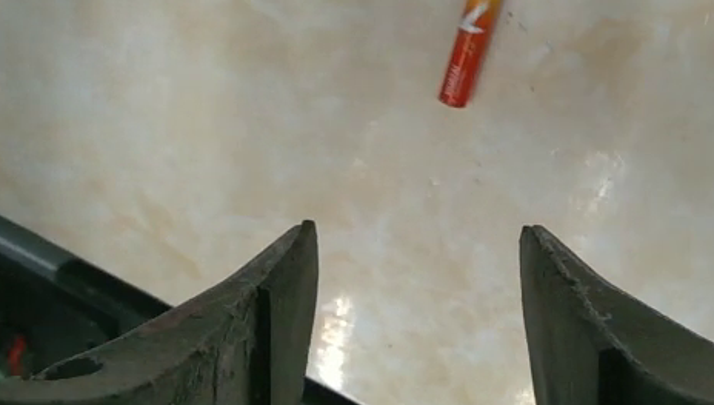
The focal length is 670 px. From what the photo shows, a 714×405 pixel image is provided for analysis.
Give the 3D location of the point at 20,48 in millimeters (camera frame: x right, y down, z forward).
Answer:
(-162, -75, 337)

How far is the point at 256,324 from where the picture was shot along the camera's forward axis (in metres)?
0.096

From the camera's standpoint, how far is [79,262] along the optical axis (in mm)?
370

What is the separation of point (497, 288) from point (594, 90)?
8.3 cm

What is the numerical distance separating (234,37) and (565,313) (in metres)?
0.207

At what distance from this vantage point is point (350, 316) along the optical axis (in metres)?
0.287

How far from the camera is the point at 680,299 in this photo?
8.36 inches

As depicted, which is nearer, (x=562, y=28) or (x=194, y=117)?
(x=562, y=28)

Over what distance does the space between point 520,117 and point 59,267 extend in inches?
10.55

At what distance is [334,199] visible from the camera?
0.271 m

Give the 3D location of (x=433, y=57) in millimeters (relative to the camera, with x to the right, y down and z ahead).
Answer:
(27, -51, 229)

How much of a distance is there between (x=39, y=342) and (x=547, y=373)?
0.351 m

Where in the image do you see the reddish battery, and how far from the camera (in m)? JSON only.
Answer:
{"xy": [471, 43], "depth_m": 0.211}

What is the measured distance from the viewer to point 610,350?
7.9cm

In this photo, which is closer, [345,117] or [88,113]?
[345,117]

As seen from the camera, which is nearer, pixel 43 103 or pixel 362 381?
pixel 362 381

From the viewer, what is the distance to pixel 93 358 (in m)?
0.084

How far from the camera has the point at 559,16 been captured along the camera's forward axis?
20.2 centimetres
